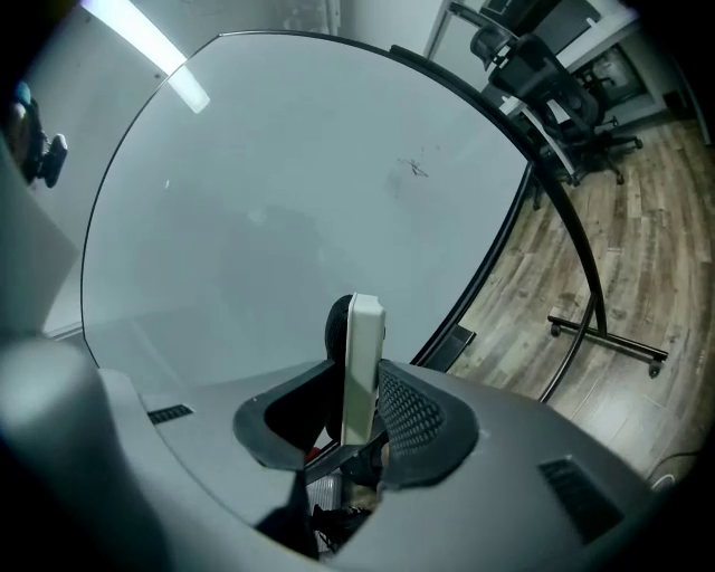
What's the distance to the spot at pixel (x=277, y=206) from the camera position? Round it. Answer: about 16 cm
which is nearer, the board at (x=256, y=225) or the spot at pixel (x=355, y=304) Answer: the spot at pixel (x=355, y=304)
Which is more close to camera, the eraser at (x=361, y=369) or the spot at pixel (x=413, y=215)? Answer: the eraser at (x=361, y=369)
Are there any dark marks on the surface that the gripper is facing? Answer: Yes, there are a few dark marks.
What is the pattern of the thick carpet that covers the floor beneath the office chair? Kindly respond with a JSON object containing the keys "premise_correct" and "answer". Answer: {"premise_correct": false, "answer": "The floor beneath the office chair is not carpeted; it has a wood-plank appearance."}
What distance separates the spot at pixel (x=430, y=140) from the camera? Round it. Answer: about 16 cm
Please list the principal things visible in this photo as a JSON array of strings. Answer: ["whiteboard on a wheeled stand", "gripper with dark fingers", "pale block-shaped object with a dark side", "office chair", "desk", "wood-look floor", "wall", "bright light strip"]
